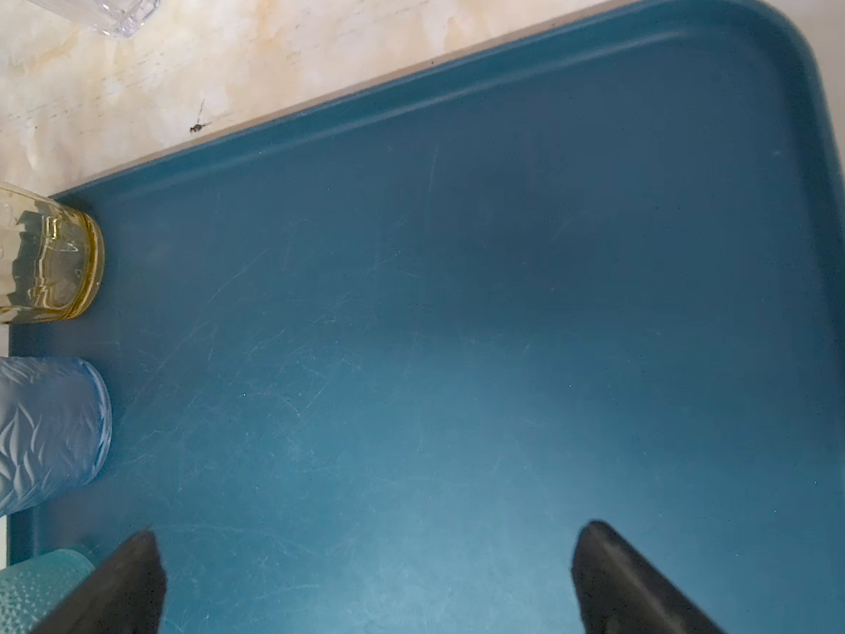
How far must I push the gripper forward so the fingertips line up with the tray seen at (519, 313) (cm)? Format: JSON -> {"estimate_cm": 9.4}
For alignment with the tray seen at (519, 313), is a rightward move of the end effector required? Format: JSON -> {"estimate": true}
